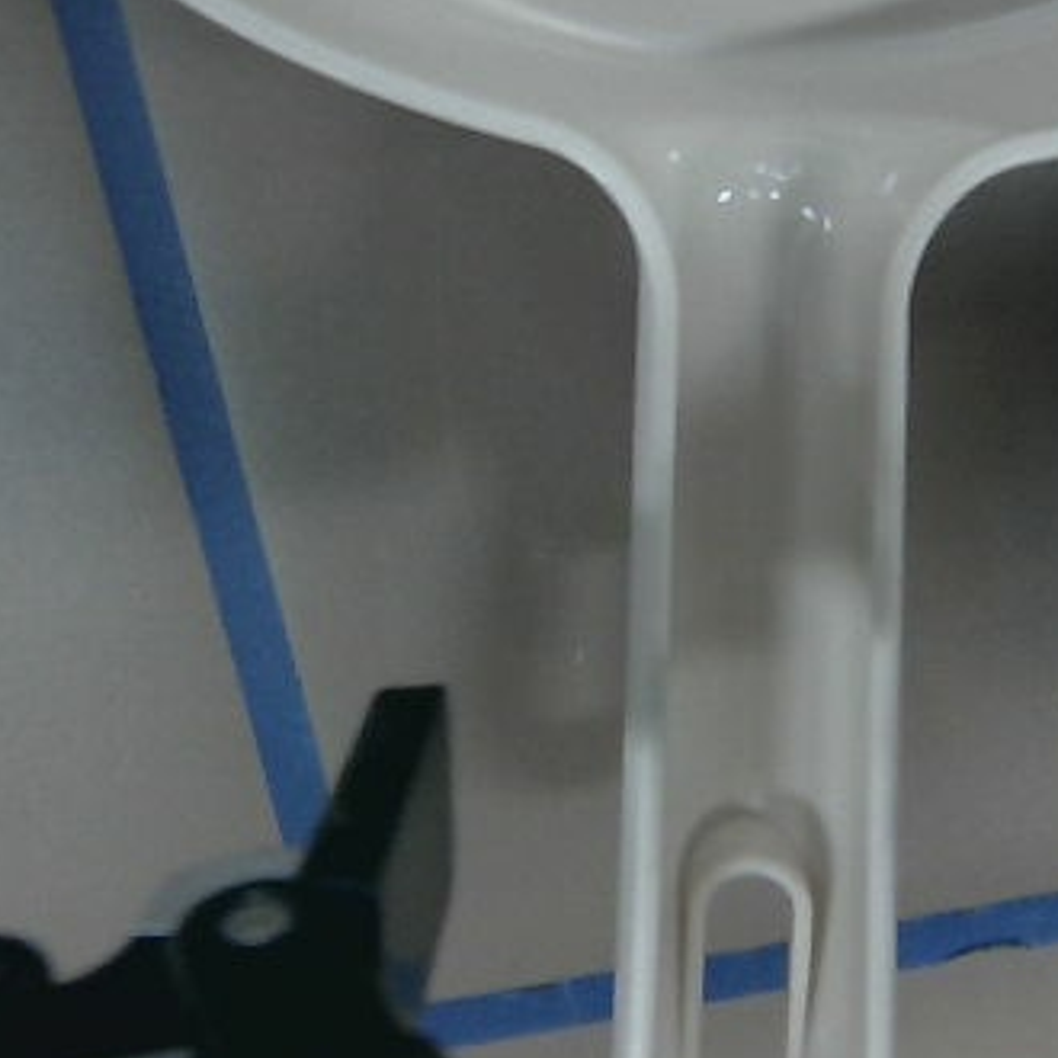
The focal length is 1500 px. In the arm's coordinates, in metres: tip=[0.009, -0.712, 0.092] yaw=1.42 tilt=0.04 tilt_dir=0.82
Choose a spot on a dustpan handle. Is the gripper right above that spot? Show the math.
Dustpan handle: at (774, 575)
Going straight down, the gripper lands at: (765, 681)
Error right in the picture ~ 0.001 m
Error up in the picture ~ 0.011 m
Picture right, in the arm's axes = (cos(yaw), sin(yaw)) = (cos(1.42), sin(1.42)) = (0.150, 0.989)
Picture up, in the arm's axes = (-sin(yaw), cos(yaw)) = (-0.989, 0.150)
Move = error right * picture right + error up * picture up = 0.001 * (0.150, 0.989) + 0.011 * (-0.989, 0.150) = (-0.011, 0.003) m
New position = tip + move = (0.009, -0.712) + (-0.011, 0.003) = (-0.002, -0.709) m
Distance to move = sqrt((-0.011)**2 + 0.003**2) = 0.011 m
Lined up (within 0.02 m)? 0.011 < 0.02, so yes
